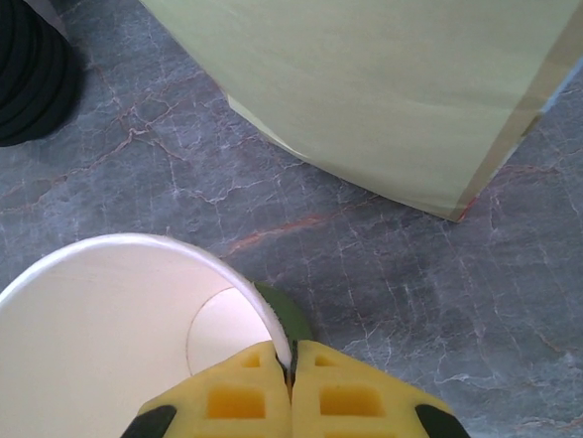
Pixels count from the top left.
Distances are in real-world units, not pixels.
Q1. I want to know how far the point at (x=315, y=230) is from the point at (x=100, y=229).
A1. ~13.6cm

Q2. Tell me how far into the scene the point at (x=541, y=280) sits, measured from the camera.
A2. ~16.9cm

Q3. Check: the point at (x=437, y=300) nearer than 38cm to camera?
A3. Yes

